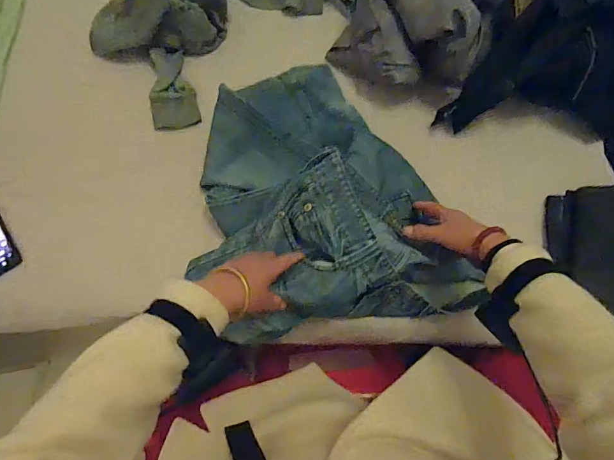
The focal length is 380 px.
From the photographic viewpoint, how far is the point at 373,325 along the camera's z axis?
0.616m

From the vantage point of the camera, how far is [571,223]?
630 mm

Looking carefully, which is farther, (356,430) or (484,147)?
(484,147)

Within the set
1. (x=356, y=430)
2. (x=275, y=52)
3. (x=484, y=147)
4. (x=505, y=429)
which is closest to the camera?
(x=356, y=430)

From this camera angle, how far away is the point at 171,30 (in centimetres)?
64.3

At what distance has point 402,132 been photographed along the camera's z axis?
66.9 cm

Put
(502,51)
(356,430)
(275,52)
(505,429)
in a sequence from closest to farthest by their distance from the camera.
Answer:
(356,430) < (505,429) < (502,51) < (275,52)

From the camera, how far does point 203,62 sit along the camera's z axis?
0.682 metres

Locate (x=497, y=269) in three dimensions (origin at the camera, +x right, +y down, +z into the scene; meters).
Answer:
(0.218, 0.045, 0.433)

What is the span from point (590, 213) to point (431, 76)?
14.02 inches

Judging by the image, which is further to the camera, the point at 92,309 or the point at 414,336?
the point at 92,309

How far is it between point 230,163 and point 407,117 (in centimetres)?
31.0

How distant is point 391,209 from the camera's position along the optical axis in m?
0.577

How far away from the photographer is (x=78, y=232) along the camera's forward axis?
70.2cm

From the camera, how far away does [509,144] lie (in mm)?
639

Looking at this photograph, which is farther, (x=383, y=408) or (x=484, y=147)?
(x=484, y=147)

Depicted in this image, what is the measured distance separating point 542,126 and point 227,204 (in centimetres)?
52.2

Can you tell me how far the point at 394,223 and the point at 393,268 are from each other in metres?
0.072

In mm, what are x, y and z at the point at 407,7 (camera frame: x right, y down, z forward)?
(151, -332, 571)

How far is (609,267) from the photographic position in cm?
62.6

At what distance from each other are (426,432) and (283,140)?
462mm

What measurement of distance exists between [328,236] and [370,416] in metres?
0.227

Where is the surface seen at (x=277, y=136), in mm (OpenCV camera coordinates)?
(-48, -152, 625)
